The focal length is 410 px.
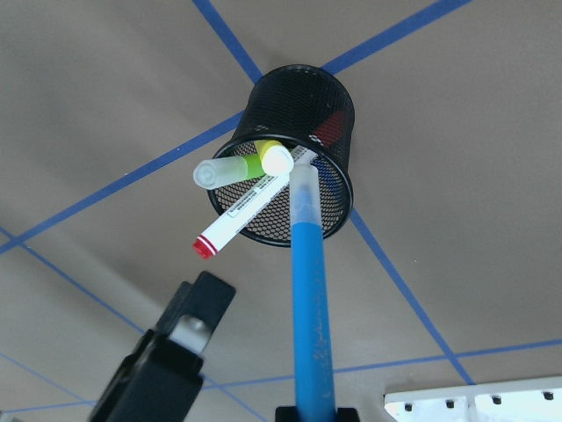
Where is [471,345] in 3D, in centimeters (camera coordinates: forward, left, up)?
(48.0, -22.5, -16.2)

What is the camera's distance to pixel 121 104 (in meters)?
0.336

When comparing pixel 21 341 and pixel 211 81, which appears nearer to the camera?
pixel 211 81

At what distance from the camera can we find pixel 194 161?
0.364m

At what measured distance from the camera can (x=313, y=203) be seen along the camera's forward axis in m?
0.191

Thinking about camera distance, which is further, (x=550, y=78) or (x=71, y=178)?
(x=71, y=178)

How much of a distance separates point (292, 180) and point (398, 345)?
0.381 meters

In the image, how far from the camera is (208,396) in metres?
0.735

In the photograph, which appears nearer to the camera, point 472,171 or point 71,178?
point 472,171

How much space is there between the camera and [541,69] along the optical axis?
0.849ft

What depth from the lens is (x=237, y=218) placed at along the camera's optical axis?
9.30 inches

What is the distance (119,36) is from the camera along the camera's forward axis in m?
0.295

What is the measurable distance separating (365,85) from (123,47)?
0.594ft

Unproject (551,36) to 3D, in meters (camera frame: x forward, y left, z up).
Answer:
(0.245, -0.165, 0.105)

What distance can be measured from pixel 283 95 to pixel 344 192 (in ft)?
0.255

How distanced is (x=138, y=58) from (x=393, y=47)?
7.31 inches

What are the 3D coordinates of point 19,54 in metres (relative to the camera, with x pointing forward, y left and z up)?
(0.321, 0.208, 0.124)

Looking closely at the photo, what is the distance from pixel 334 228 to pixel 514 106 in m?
0.153

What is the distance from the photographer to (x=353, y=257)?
41.1cm

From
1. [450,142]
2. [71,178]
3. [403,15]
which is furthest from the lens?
[71,178]

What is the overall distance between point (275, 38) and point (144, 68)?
106 millimetres

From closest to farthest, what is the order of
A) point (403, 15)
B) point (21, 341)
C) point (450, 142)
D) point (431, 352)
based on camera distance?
point (403, 15)
point (450, 142)
point (431, 352)
point (21, 341)

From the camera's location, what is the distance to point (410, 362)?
1.742 feet
